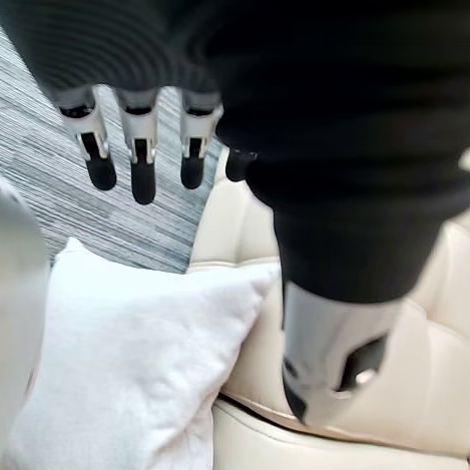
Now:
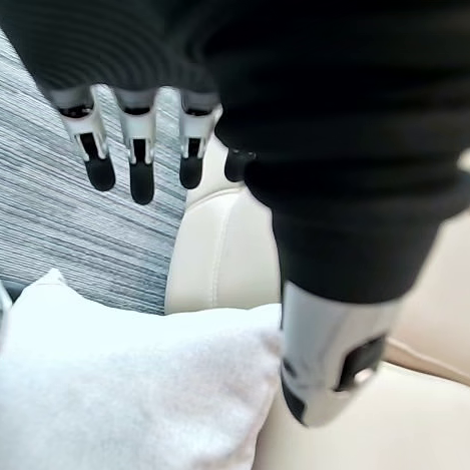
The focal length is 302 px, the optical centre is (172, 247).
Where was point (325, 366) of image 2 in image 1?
on the gripper
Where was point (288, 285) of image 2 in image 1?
on the gripper
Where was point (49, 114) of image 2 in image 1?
[79, 173]
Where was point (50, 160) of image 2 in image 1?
[78, 215]
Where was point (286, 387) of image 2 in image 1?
on the gripper
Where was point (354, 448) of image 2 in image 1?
out of view
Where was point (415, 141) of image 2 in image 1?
on the gripper
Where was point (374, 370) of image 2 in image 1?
on the gripper
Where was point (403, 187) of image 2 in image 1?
on the gripper
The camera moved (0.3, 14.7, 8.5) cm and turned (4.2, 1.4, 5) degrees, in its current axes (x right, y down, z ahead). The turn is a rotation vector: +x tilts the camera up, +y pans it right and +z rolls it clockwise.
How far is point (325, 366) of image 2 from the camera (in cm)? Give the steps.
Match in image 1: it moves with the camera, so can't triangulate
Depth by eye: about 7.7 cm
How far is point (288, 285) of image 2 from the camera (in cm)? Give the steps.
Match in image 1: it moves with the camera, so can't triangulate
Depth by eye: about 7.3 cm
